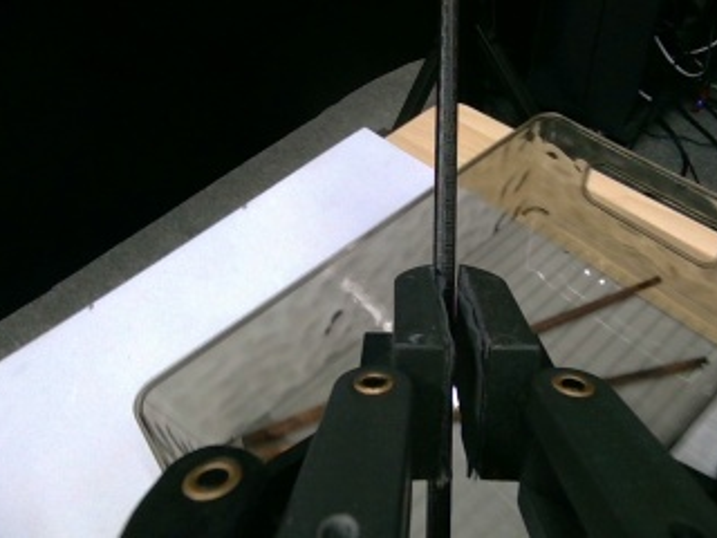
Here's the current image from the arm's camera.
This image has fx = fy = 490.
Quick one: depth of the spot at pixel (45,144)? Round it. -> roughly 106 centimeters
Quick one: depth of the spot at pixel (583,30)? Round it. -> roughly 110 centimeters
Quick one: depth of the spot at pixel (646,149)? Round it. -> roughly 125 centimeters
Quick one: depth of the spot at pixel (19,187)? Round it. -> roughly 107 centimeters
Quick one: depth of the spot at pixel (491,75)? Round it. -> roughly 125 centimeters
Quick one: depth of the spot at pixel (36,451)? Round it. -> roughly 29 centimeters
